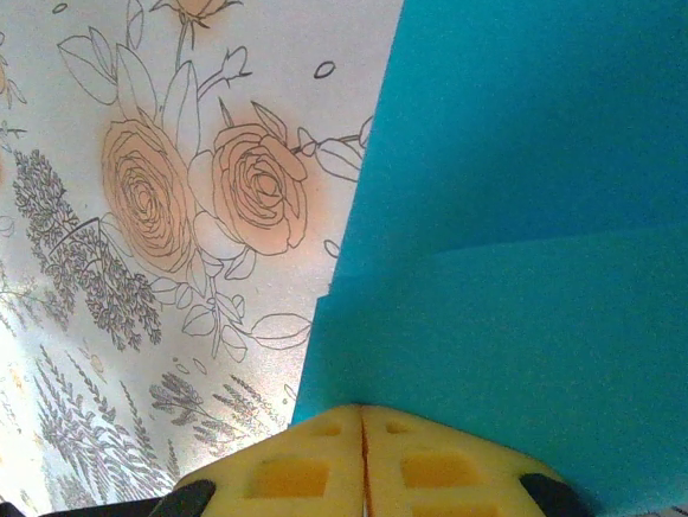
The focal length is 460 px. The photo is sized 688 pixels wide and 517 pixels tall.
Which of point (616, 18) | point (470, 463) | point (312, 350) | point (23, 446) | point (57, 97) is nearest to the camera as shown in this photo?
point (616, 18)

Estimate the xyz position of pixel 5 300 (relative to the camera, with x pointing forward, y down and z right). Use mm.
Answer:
(223, 20, -160)

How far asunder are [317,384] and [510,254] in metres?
0.050

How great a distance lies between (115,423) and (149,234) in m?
0.105

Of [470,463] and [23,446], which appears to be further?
[23,446]

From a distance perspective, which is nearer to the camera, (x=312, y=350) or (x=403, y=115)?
(x=403, y=115)

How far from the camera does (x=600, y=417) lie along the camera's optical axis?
62mm

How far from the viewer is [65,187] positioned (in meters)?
0.142

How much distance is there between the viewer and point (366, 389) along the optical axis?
88mm

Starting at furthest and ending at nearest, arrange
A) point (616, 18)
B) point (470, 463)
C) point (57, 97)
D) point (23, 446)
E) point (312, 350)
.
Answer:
point (23, 446) > point (57, 97) > point (312, 350) > point (470, 463) > point (616, 18)

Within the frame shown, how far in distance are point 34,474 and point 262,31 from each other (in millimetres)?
360

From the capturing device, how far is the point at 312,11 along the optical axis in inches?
2.72

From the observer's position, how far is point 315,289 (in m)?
0.089

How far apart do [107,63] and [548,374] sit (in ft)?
0.366

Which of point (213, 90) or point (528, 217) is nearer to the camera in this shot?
point (528, 217)

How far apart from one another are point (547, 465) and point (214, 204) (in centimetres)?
7.8

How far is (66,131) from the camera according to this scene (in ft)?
0.425

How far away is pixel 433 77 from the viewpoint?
6.1cm

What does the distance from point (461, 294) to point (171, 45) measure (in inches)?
2.89

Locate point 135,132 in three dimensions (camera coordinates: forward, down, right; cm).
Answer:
(10.9, -3.0, -4.9)

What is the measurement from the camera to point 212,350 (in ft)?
0.395

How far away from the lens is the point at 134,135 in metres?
0.110

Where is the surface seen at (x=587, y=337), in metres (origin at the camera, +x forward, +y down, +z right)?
(0.060, 0.010, 0.032)
